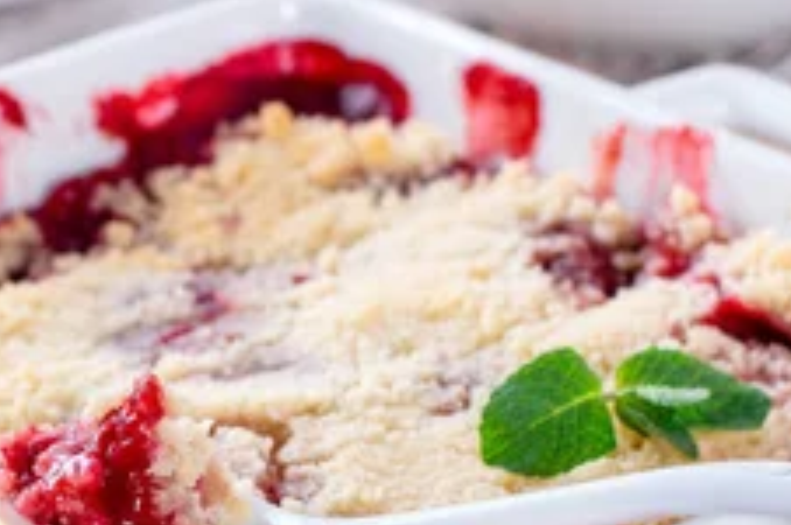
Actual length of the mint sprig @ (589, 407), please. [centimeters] Estimated 4.4 centimeters.
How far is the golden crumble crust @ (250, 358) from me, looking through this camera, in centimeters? That's 78.2 centimeters.
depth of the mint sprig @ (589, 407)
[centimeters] About 72.0 centimeters.
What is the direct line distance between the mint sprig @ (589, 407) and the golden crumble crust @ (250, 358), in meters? Looks like 0.081 meters.
